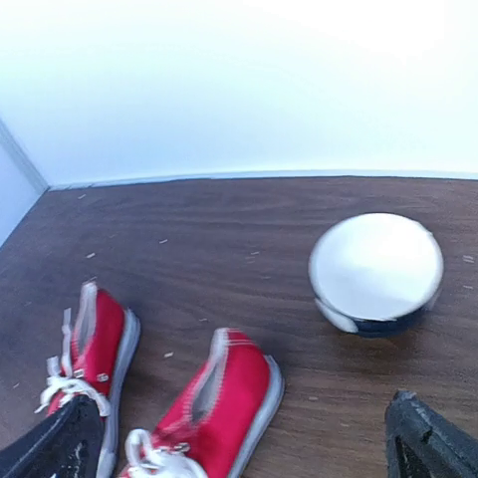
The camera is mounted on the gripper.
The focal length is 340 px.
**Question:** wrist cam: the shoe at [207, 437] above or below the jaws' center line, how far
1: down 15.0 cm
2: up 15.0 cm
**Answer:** 1: down 15.0 cm

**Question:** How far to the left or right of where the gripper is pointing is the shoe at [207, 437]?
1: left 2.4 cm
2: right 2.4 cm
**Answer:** 1: left 2.4 cm

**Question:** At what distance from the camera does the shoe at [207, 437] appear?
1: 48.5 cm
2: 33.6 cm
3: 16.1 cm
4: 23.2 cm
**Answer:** 4: 23.2 cm

